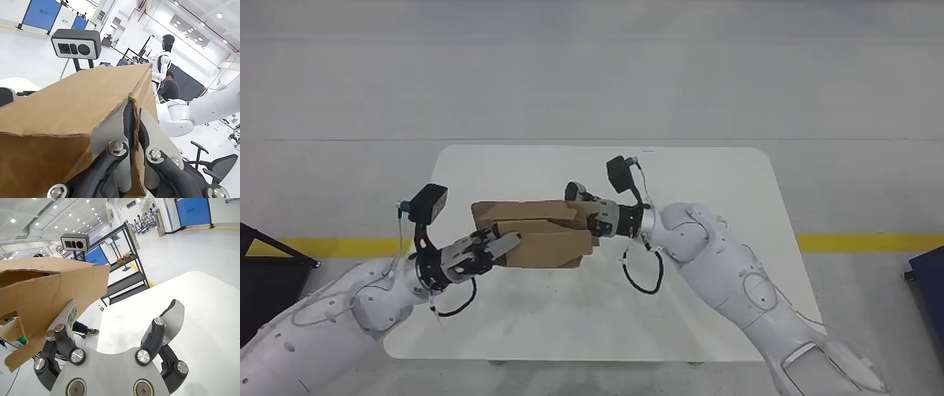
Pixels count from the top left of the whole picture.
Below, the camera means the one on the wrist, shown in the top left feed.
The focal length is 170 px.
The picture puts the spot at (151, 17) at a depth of six hundred ninety-seven centimetres.
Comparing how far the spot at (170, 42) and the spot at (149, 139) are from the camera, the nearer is the spot at (149, 139).
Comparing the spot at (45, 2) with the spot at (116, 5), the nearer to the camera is the spot at (45, 2).
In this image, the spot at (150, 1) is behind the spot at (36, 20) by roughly two hundred thirty-eight centimetres.
